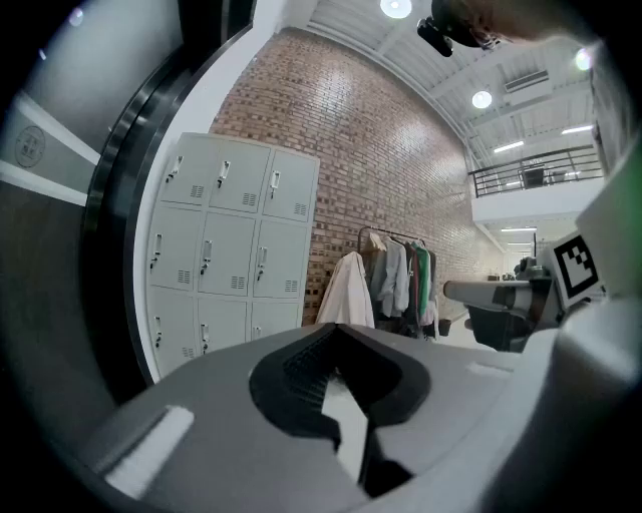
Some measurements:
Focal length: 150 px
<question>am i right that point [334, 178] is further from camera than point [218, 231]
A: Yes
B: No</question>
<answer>A</answer>
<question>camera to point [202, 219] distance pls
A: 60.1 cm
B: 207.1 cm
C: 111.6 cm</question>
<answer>A</answer>
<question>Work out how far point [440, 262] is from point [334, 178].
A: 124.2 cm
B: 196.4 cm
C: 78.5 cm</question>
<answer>B</answer>
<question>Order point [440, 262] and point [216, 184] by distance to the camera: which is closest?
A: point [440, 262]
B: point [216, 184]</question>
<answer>B</answer>
